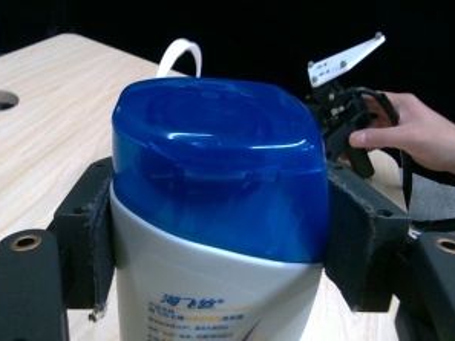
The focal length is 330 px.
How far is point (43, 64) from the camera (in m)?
0.497
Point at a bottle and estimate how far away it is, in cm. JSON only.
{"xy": [219, 208], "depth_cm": 6.9}
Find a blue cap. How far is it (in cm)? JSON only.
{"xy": [219, 178], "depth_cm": 6.8}
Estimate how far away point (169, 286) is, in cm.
7.6
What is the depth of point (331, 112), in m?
0.383
